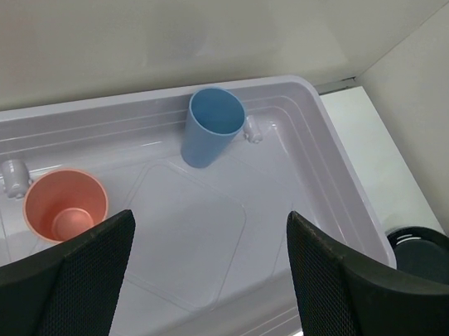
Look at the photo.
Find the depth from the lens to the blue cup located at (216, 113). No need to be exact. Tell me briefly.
It's roughly 52 centimeters from the lens.

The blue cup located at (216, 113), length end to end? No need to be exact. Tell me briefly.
It comes to about 13 centimeters.

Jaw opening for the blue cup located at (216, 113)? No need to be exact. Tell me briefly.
Around 8 centimeters, I'd say.

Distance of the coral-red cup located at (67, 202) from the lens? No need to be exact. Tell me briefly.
Somewhere near 45 centimeters.

